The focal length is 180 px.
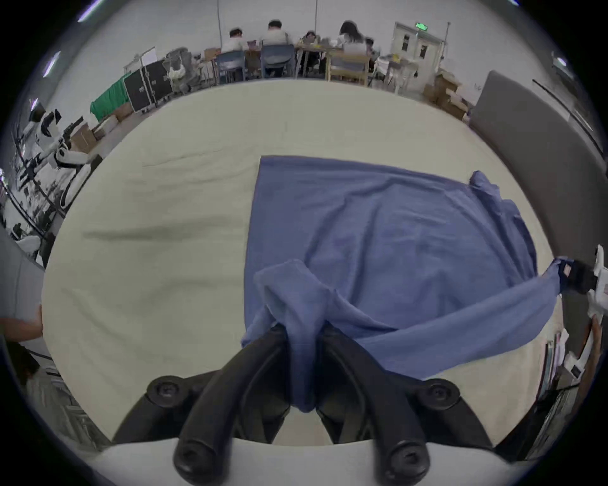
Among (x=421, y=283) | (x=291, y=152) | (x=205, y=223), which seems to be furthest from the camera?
(x=291, y=152)

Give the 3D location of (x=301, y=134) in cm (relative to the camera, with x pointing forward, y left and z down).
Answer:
(35.1, 0.7, -24.1)

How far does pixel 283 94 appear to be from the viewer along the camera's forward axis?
1.791 ft

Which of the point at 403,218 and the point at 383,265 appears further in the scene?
the point at 403,218

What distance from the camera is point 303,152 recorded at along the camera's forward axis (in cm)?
31.4

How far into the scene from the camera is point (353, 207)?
0.248 metres

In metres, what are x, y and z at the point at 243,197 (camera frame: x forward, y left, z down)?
(0.251, 0.091, -0.068)

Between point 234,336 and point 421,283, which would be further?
point 421,283

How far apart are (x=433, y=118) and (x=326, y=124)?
24.83 inches

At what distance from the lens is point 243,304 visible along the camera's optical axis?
17.8cm

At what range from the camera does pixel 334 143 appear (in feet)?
1.099

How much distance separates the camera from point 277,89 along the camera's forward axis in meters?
0.596

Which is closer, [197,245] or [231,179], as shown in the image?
[197,245]

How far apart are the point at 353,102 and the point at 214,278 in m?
0.706

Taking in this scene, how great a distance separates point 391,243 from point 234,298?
20.5cm

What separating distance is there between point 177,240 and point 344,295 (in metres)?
0.229

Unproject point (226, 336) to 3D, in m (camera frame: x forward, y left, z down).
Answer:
(0.160, 0.081, 0.096)

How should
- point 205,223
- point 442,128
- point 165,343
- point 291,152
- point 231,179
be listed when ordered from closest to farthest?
1. point 165,343
2. point 205,223
3. point 231,179
4. point 291,152
5. point 442,128

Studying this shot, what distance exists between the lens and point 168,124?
460 mm

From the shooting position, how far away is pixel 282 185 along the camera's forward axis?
0.868 feet

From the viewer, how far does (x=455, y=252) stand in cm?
21.6

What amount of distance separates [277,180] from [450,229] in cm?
30.0

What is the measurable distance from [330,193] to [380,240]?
101 millimetres
